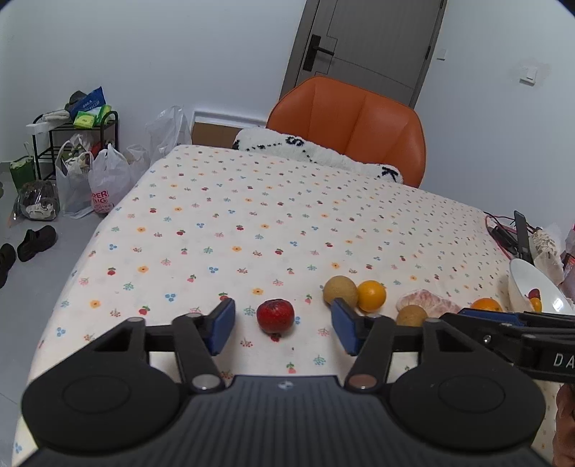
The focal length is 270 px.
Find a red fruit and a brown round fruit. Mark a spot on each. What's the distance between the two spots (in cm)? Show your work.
Red fruit: at (276, 315), depth ≈ 15.7 cm
Brown round fruit: at (339, 289), depth ≈ 18.9 cm
Gap across the image ≈ 4.6 cm
Depth gap = 18.9 − 15.7 = 3.2 cm
Total distance = √(gap across the image² + depth gap²) = √(4.6² + 3.2²) = 5.6 cm
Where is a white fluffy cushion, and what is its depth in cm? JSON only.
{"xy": [322, 152], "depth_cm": 69.2}
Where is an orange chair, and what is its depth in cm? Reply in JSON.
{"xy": [352, 122], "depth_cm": 74.2}
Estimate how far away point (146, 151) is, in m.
1.32
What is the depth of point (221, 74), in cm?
129.3
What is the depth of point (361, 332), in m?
0.11
